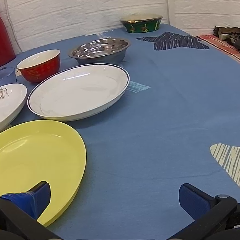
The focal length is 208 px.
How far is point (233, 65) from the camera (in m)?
0.394
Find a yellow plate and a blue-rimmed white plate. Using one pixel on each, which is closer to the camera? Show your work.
Yellow plate: pixel (23, 163), depth ~ 25.4 cm
Blue-rimmed white plate: pixel (78, 91), depth ~ 37.4 cm
Comparison: 25.4 < 37.4
Closer: yellow plate
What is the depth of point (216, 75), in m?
0.363
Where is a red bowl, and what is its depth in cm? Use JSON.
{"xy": [39, 65], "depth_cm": 40.0}
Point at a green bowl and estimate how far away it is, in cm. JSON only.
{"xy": [140, 23], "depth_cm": 65.9}
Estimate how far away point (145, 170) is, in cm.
22.2
